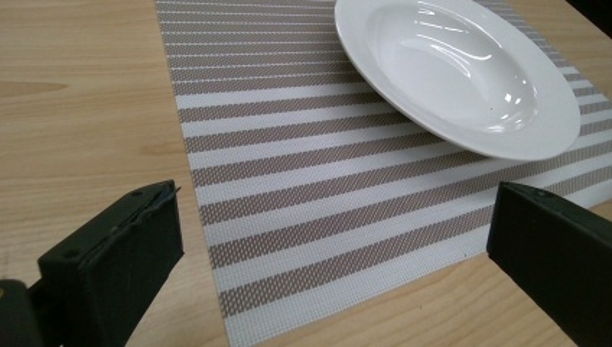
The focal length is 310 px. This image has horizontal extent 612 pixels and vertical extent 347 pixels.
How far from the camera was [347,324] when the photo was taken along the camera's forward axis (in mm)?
152

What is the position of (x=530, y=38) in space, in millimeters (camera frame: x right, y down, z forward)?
(284, -171, 393)

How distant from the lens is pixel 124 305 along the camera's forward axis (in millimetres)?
64

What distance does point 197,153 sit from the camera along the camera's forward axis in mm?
179

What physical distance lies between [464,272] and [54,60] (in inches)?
10.87

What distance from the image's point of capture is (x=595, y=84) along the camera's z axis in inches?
14.65

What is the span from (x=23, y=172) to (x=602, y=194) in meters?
0.401

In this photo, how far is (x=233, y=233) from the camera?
0.160 metres

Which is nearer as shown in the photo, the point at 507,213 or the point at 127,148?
the point at 507,213

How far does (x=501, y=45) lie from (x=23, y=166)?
0.369m

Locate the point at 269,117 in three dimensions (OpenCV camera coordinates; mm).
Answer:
(-25, -37, 208)

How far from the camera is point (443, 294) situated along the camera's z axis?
17.4cm

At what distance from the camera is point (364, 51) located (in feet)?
0.728

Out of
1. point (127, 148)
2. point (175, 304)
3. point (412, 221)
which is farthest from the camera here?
point (412, 221)

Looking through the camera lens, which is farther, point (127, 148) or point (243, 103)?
point (243, 103)

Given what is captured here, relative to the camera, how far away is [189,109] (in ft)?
0.637

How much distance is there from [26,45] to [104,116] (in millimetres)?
70

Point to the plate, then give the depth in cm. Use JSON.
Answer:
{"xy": [462, 80], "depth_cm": 28.6}
